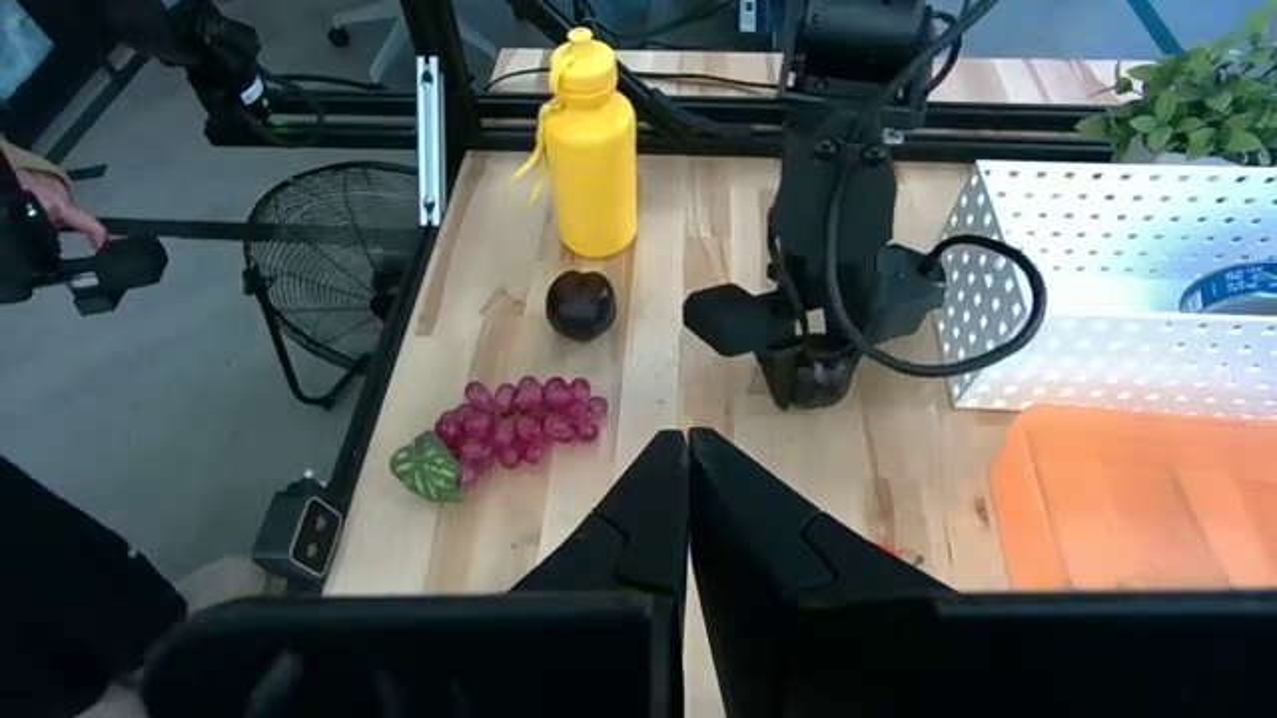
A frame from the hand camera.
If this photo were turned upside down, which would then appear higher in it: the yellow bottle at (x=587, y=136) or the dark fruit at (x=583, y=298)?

the dark fruit

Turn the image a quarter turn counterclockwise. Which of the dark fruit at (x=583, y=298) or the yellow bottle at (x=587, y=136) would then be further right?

the dark fruit

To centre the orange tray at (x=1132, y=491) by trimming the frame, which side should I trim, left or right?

left

